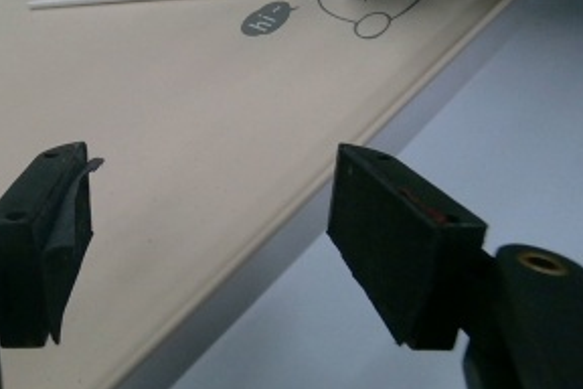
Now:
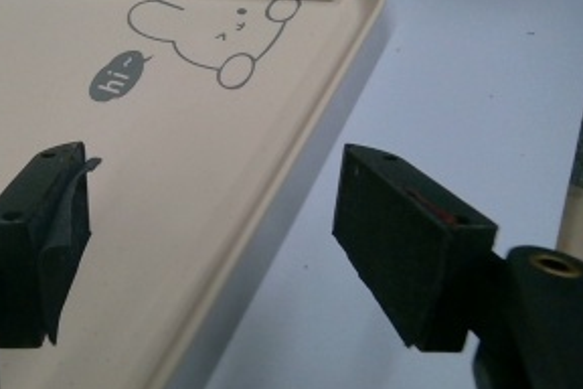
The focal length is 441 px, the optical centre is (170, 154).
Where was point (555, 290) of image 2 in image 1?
on the gripper
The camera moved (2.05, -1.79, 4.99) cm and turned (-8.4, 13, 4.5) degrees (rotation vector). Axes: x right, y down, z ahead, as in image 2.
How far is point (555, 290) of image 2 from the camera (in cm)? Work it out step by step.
Same point in image 1: it moves with the camera, so can't triangulate
Estimated depth ≈ 6.1 cm
